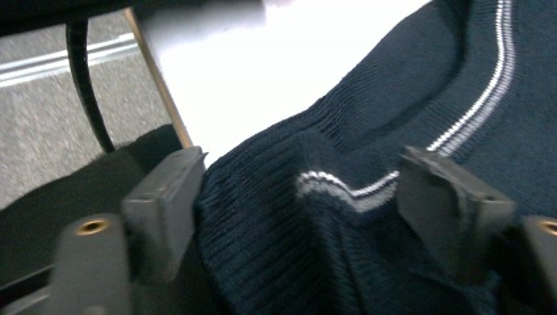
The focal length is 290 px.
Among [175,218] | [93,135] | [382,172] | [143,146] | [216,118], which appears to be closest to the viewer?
[175,218]

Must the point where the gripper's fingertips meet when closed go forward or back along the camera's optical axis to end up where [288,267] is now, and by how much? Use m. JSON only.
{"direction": "back", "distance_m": 0.027}

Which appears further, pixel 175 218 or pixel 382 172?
pixel 382 172

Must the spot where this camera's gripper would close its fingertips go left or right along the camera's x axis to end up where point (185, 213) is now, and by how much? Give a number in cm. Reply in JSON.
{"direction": "left", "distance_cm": 3.5}

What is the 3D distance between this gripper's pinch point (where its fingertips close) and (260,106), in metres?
0.038

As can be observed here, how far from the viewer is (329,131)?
0.111 metres

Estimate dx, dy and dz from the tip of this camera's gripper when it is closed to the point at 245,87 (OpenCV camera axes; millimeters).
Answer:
(-24, -39, 20)

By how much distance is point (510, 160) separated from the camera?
114 mm

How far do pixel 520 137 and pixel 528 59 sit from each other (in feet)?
0.206

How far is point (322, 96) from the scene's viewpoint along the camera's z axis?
0.418 ft

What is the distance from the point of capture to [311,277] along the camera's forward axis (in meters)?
0.085

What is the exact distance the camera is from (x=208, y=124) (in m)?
0.124

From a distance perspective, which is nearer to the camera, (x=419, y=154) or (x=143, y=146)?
(x=419, y=154)

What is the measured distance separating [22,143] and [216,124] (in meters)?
0.979

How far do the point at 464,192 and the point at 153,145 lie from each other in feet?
0.555

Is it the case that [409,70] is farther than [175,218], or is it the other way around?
[409,70]

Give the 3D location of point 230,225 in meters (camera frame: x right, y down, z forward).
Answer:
(-0.015, 0.021, 0.089)

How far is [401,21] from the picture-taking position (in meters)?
0.160

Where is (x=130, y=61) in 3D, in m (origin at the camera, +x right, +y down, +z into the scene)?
(-0.506, -0.331, 0.976)

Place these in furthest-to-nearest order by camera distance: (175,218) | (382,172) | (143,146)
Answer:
(143,146), (382,172), (175,218)

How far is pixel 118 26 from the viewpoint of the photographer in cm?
103.5

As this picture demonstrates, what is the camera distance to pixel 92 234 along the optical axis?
0.062m

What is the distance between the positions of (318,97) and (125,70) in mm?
1021

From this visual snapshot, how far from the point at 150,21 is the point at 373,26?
0.118 metres

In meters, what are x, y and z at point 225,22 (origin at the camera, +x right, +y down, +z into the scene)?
(-0.027, -0.069, 0.145)

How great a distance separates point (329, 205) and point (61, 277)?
0.069 meters

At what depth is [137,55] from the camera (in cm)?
99.2
